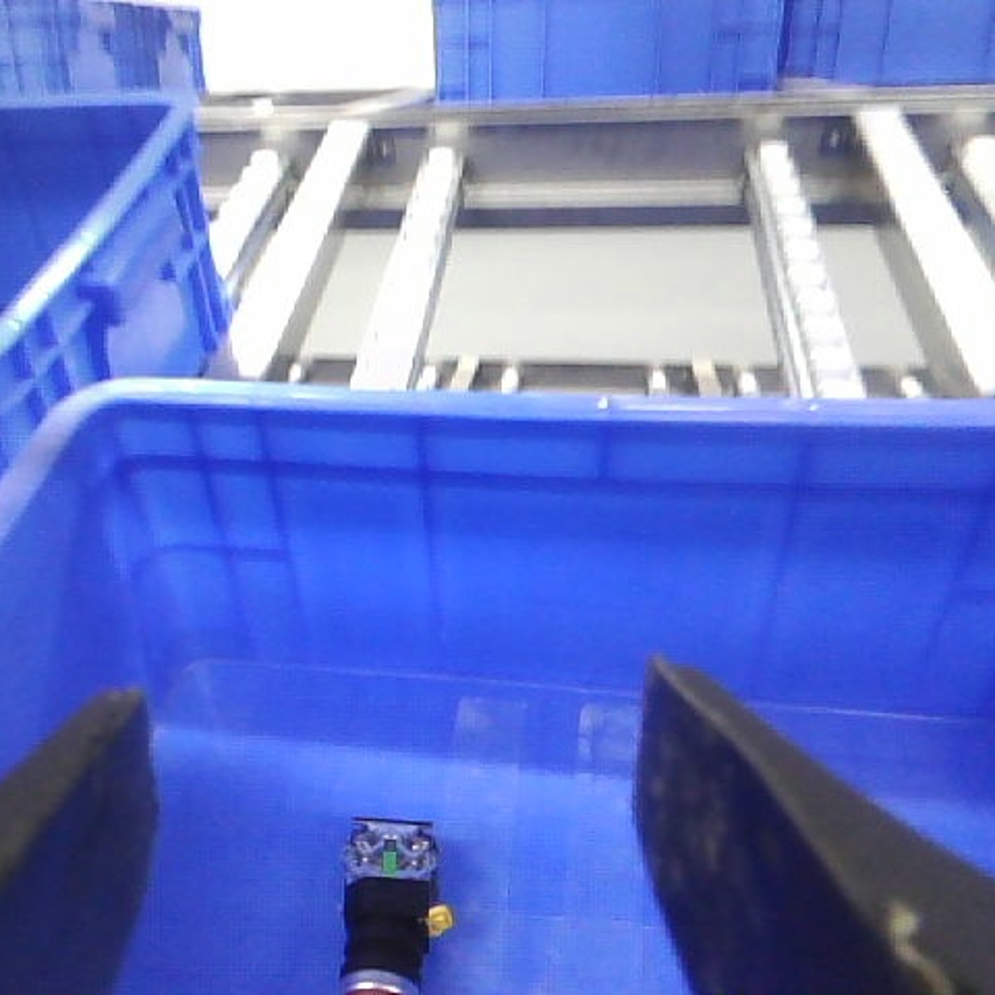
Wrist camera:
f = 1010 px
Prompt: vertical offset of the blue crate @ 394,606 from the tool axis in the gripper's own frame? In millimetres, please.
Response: down 141mm

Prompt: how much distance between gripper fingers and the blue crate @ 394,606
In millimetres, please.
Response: 332mm

